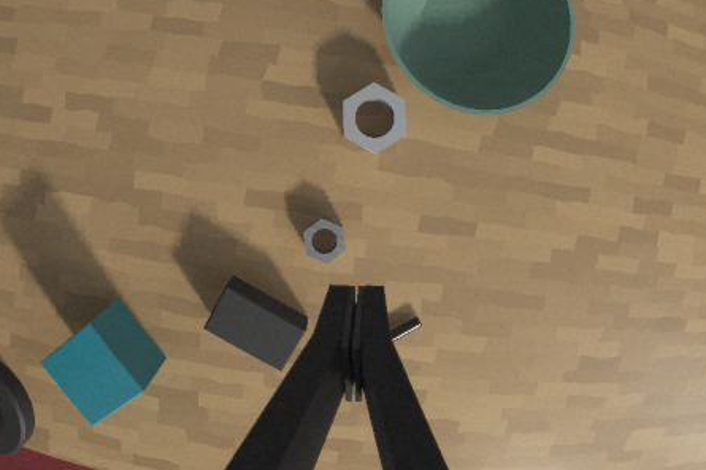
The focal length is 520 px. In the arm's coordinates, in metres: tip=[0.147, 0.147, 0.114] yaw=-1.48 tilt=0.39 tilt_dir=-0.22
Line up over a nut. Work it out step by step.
Nut: pixel (324, 253)
Spot straight below the gripper: (341, 212)
Error right in the image ~ -0.011 m
Error up in the image ~ -0.024 m
Image right, in the arm's axes = (cos(yaw), sin(yaw)) = (cos(-1.48), sin(-1.48)) = (0.091, -0.996)
Image up, in the arm's axes = (-sin(yaw), cos(yaw)) = (0.996, 0.091)
Move = error right * image right + error up * image up = -0.011 * (0.091, -0.996) + (-0.024) * (0.996, 0.091) = (-0.025, 0.009) m
Target = tip + move = (0.147, 0.147) + (-0.025, 0.009) = (0.122, 0.156) m
Length of the move = sqrt((-0.025)**2 + 0.009**2) = 0.027 m
Lined up before the move (within 0.02 m)? 0.027 >= 0.02, so no
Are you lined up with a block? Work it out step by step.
Block: pixel (257, 323)
Spot straight below the gripper: (341, 212)
Error right in the image ~ -0.054 m
Error up in the image ~ -0.066 m
Image right, in the arm's axes = (cos(yaw), sin(yaw)) = (cos(-1.48), sin(-1.48)) = (0.091, -0.996)
Image up, in the arm's axes = (-sin(yaw), cos(yaw)) = (0.996, 0.091)
Move = error right * image right + error up * image up = -0.054 * (0.091, -0.996) + (-0.066) * (0.996, 0.091) = (-0.071, 0.048) m
Target = tip + move = (0.147, 0.147) + (-0.071, 0.048) = (0.076, 0.195) m
Length of the move = sqrt((-0.071)**2 + 0.048**2) = 0.086 m
Lined up (within 0.02 m)? 0.086 >= 0.02, so no
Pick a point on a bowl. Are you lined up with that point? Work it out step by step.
Bowl: pixel (478, 18)
Spot straight below the gripper: (341, 212)
Error right in the image ~ 0.090 m
Error up in the image ~ 0.132 m
Image right, in the arm's axes = (cos(yaw), sin(yaw)) = (cos(-1.48), sin(-1.48)) = (0.091, -0.996)
Image up, in the arm's axes = (-sin(yaw), cos(yaw)) = (0.996, 0.091)
Move = error right * image right + error up * image up = 0.090 * (0.091, -0.996) + 0.132 * (0.996, 0.091) = (0.140, -0.078) m
Target = tip + move = (0.147, 0.147) + (0.140, -0.078) = (0.287, 0.069) m
Length of the move = sqrt(0.140**2 + (-0.078)**2) = 0.160 m
Lined up (within 0.02 m)? 0.160 >= 0.02, so no
